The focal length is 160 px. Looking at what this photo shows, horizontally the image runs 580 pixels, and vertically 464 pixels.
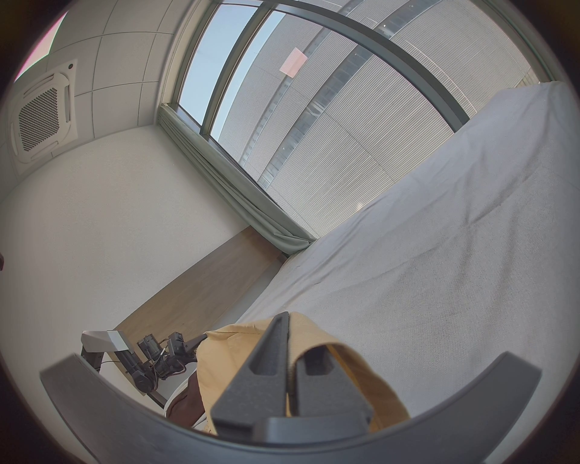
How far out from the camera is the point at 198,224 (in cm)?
117.7

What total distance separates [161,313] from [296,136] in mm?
1453

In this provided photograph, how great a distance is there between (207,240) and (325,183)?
992mm

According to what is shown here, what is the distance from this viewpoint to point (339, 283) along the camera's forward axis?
42.3cm

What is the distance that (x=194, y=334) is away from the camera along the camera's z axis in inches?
29.63

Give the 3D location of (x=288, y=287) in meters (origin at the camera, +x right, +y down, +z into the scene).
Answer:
(-0.001, 0.259, 0.727)

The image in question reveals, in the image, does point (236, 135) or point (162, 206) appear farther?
point (236, 135)

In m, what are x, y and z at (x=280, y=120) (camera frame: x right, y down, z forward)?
(-0.066, -0.830, 1.000)

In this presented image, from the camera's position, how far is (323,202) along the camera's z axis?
3.726 feet

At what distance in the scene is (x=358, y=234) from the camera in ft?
2.017

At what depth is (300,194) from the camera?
1194mm

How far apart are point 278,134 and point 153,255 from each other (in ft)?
4.109

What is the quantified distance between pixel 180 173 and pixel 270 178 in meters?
0.931

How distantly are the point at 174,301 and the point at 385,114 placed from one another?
1.695 m

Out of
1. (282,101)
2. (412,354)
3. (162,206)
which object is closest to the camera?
(412,354)

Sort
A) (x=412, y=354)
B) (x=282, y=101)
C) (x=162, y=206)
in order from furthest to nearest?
(x=162, y=206) > (x=282, y=101) > (x=412, y=354)

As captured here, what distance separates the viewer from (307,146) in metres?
1.003

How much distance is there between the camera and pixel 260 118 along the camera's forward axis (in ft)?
3.474

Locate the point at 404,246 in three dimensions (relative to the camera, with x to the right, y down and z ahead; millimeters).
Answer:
(269, 30, 318)

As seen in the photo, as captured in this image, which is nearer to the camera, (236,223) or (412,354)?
(412,354)

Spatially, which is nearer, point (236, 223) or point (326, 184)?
point (326, 184)

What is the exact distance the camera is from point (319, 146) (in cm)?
96.8

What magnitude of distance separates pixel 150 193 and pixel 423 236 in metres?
1.701
